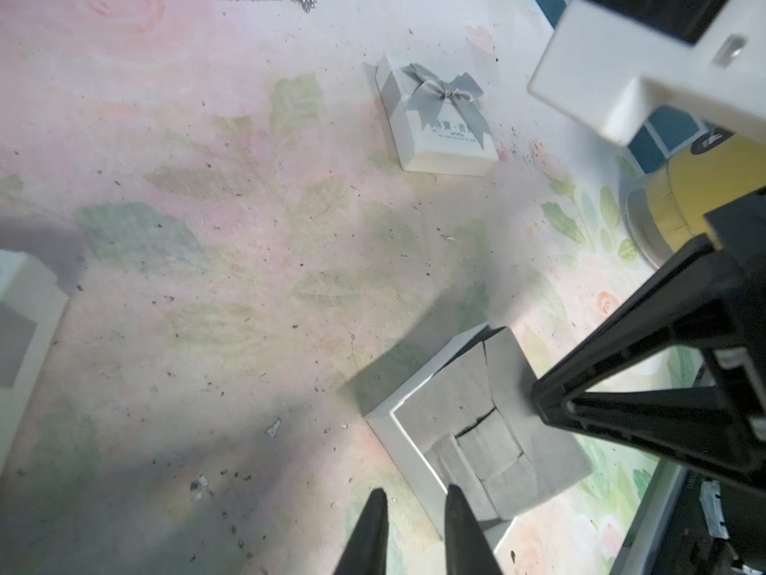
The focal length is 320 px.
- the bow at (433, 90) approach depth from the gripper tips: 19.6 cm.
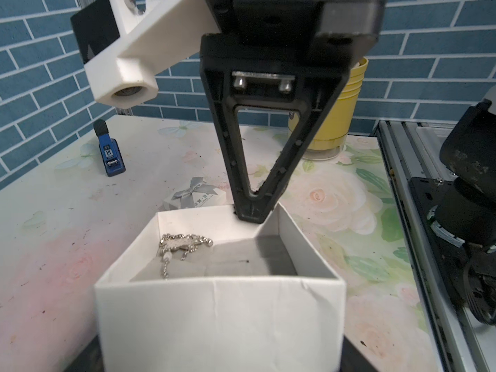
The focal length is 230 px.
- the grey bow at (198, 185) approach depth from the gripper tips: 27.4 cm.
